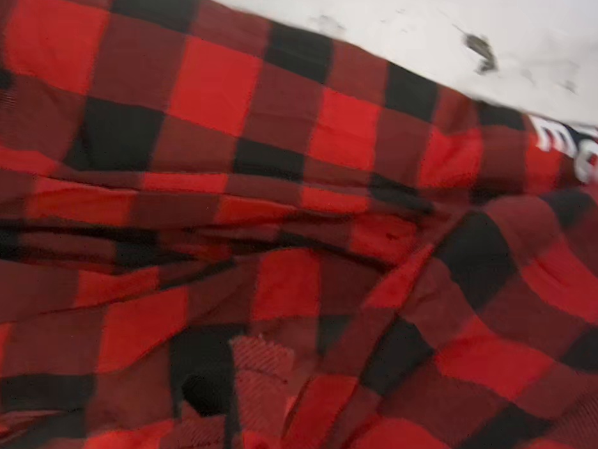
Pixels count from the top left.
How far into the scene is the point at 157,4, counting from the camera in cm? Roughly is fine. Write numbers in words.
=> Twenty-one centimetres
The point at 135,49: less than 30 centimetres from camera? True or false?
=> True
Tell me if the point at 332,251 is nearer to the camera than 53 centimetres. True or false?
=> True
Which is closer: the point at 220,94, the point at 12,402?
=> The point at 12,402
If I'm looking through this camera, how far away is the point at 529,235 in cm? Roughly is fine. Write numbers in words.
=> Twenty-five centimetres
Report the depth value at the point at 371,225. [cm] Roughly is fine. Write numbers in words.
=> Twenty-five centimetres
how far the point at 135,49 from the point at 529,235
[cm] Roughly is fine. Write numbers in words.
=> Twenty-three centimetres
